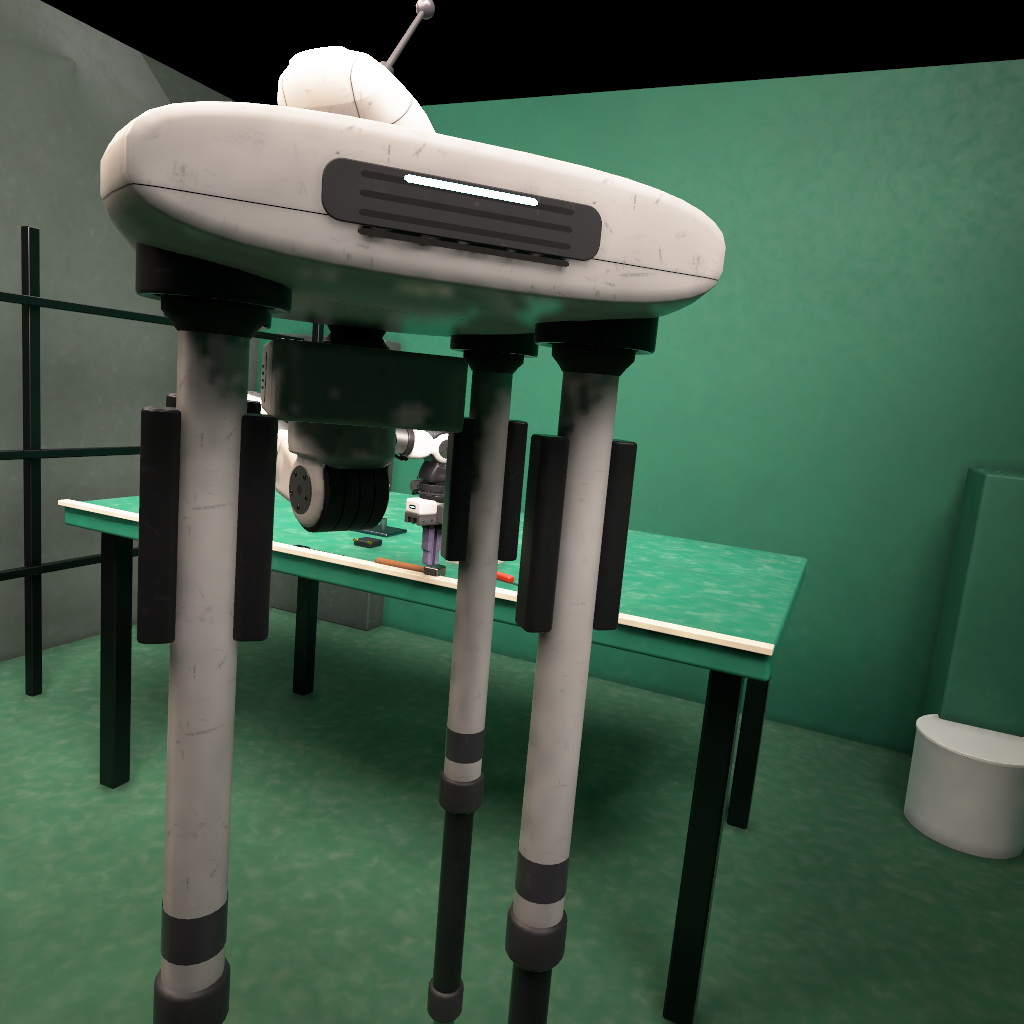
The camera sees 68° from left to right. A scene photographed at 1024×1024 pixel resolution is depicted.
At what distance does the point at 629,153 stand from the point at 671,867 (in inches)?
103.07

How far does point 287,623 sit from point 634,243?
3488mm

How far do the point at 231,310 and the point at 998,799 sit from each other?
2.501m

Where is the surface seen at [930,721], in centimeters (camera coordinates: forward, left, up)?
(243.1, -133.9, -67.0)

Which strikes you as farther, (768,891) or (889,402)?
(889,402)

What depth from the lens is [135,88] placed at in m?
3.124

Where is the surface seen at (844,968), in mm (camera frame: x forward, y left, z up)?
(1718, -752, -1032)

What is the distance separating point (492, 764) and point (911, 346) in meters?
2.085

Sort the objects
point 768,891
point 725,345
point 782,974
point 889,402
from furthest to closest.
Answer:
point 725,345
point 889,402
point 768,891
point 782,974

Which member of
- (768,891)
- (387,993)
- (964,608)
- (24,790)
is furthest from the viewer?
(964,608)

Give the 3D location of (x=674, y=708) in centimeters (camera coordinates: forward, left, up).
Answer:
(311.2, -66.5, -80.5)

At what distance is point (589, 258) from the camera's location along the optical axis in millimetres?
514

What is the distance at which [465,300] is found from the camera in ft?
1.747

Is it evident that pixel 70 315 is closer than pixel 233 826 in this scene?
No

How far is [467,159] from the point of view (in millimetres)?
477

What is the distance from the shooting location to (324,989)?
5.005 feet

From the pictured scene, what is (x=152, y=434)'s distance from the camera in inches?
20.63

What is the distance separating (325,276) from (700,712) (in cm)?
291.9

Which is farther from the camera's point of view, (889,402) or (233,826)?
(889,402)

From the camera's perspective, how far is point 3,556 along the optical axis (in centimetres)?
291.1

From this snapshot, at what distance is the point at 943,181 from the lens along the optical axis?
2641mm

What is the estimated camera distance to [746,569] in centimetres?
195.2

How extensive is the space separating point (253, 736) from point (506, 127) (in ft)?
8.717
